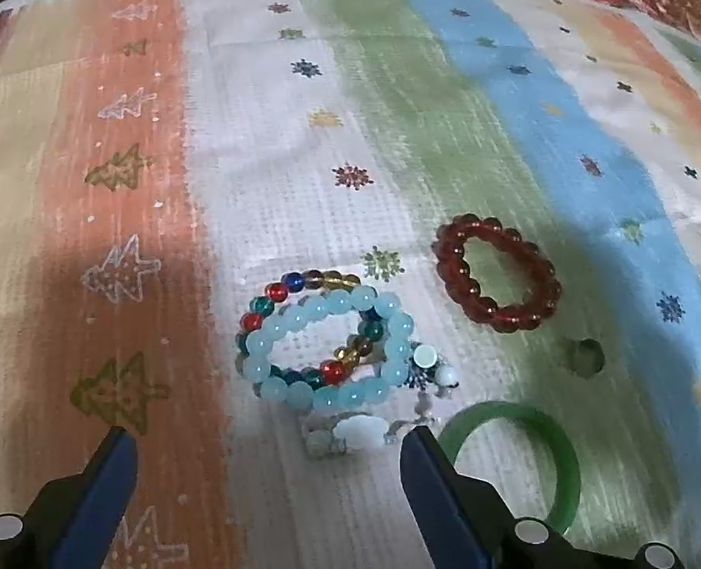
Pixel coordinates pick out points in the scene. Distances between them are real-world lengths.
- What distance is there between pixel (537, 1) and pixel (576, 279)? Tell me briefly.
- Roughly 45.8 cm in a straight line.
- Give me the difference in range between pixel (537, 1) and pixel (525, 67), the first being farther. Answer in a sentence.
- Pixel (537, 1) is farther by 12.2 cm.
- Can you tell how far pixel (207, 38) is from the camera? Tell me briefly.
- About 34.0 cm from the camera.
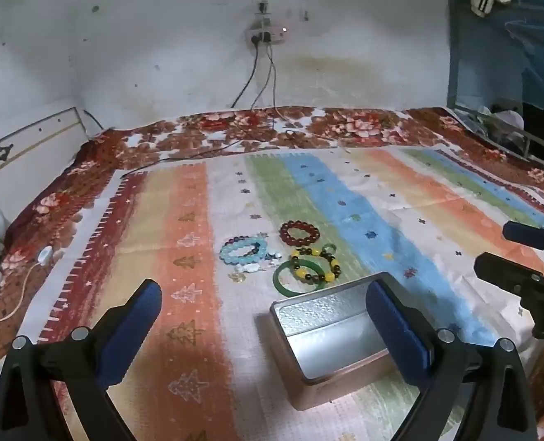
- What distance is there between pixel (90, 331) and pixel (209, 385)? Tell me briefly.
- Roughly 19.1 cm in a straight line.
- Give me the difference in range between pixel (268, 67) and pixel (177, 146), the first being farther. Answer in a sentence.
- Pixel (268, 67) is farther by 15.3 cm.
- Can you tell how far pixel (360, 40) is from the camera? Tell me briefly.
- About 98.7 cm from the camera.
